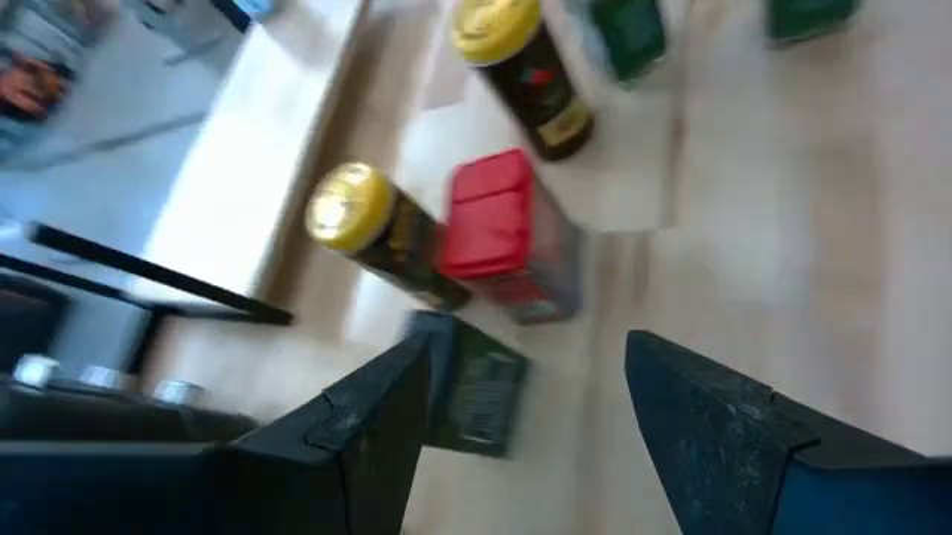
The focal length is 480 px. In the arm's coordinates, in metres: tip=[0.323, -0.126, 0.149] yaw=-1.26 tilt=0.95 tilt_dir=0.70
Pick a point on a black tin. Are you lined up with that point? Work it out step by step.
Black tin: pixel (481, 390)
Going straight down, the gripper lands at: (655, 451)
Gap right in the image ≈ -0.068 m
Gap up in the image ≈ 0.027 m
Image right, in the arm's axes = (cos(yaw), sin(yaw)) = (cos(-1.26), sin(-1.26)) = (0.306, -0.952)
Image up, in the arm's axes = (-sin(yaw), cos(yaw)) = (0.952, 0.306)
Move = gap right * image right + gap up * image up = -0.068 * (0.306, -0.952) + 0.027 * (0.952, 0.306) = (0.005, 0.073) m
New position = tip + move = (0.323, -0.126) + (0.005, 0.073) = (0.328, -0.053) m
Length of the move = sqrt(0.005^2 + 0.073^2) = 0.073 m
Lined up (within 0.02 m)? 0.073 >= 0.02, so no
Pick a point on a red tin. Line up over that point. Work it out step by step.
Red tin: pixel (499, 238)
Going straight down, the gripper lands at: (655, 451)
Gap right in the image ≈ -0.039 m
Gap up in the image ≈ 0.084 m
Image right, in the arm's axes = (cos(yaw), sin(yaw)) = (cos(-1.26), sin(-1.26)) = (0.306, -0.952)
Image up, in the arm's axes = (-sin(yaw), cos(yaw)) = (0.952, 0.306)
Move = gap right * image right + gap up * image up = -0.039 * (0.306, -0.952) + 0.084 * (0.952, 0.306) = (0.068, 0.063) m
New position = tip + move = (0.323, -0.126) + (0.068, 0.063) = (0.391, -0.063) m
Length of the move = sqrt(0.068^2 + 0.063^2) = 0.093 m
Lined up before the move (within 0.02 m)? 0.093 >= 0.02, so no
